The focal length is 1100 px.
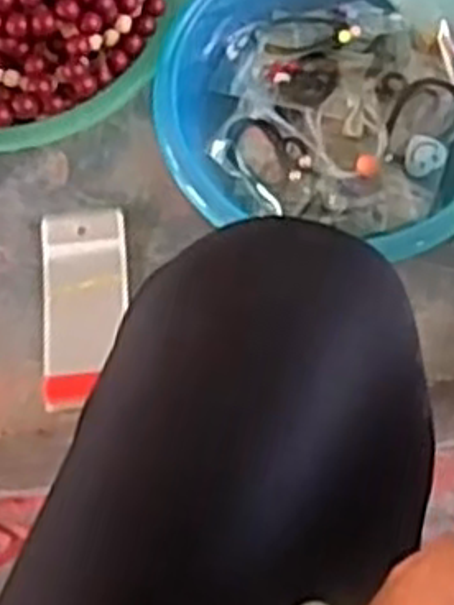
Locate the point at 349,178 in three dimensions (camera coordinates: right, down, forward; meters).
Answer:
(0.076, -0.077, 0.679)

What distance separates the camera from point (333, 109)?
696 millimetres

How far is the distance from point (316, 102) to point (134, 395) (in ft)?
0.994

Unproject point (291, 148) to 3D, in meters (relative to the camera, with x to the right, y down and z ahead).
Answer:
(0.041, -0.097, 0.688)

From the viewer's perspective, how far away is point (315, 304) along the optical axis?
0.459 m

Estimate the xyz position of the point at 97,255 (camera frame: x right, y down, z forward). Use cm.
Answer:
(-8.2, -3.1, 72.1)

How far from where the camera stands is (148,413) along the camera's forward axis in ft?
1.480

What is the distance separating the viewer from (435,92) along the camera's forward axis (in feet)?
2.309

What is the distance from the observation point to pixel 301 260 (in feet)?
1.509

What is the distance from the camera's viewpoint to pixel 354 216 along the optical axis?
0.686 meters

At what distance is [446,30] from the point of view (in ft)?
2.357

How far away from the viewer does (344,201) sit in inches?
26.83

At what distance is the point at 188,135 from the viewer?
69.3 cm
